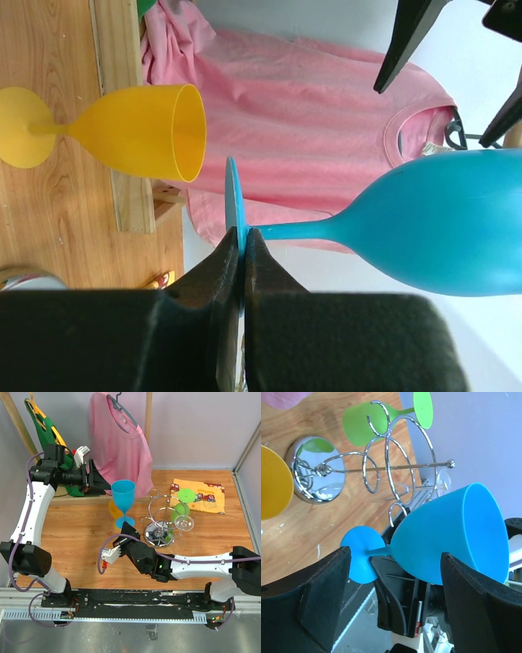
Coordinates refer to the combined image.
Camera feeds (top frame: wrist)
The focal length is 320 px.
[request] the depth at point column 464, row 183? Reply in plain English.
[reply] Looking through the camera, point column 464, row 183 is about 0.143 m away.
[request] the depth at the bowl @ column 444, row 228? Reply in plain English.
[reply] Looking through the camera, the bowl @ column 444, row 228 is about 0.141 m away.
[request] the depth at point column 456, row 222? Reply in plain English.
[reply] Looking through the camera, point column 456, row 222 is about 0.140 m away.
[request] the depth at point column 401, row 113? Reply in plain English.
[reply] Looking through the camera, point column 401, row 113 is about 0.491 m away.
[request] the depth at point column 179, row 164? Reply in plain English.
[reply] Looking through the camera, point column 179, row 164 is about 0.303 m away.
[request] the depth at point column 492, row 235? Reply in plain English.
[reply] Looking through the camera, point column 492, row 235 is about 0.135 m away.
